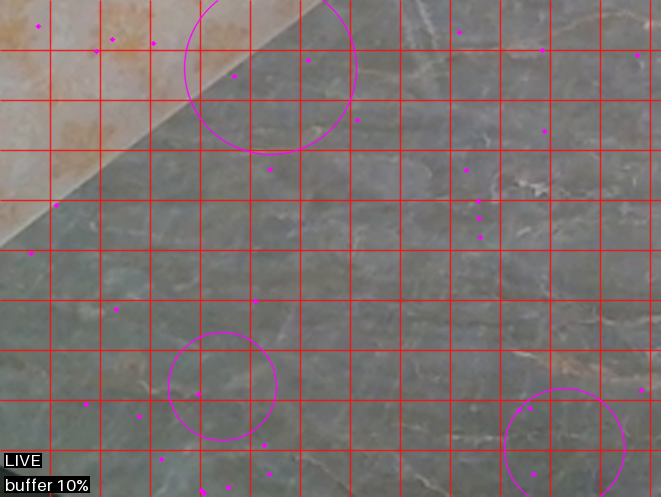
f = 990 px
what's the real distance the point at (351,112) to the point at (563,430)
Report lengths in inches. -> 11.9
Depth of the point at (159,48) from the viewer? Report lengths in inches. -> 32.1
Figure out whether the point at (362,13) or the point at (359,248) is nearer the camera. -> point at (359,248)
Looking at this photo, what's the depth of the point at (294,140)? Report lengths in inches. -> 26.5
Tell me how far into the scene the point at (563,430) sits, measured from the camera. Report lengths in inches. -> 17.3
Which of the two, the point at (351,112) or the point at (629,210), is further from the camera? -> point at (351,112)
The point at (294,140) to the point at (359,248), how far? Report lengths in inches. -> 5.1
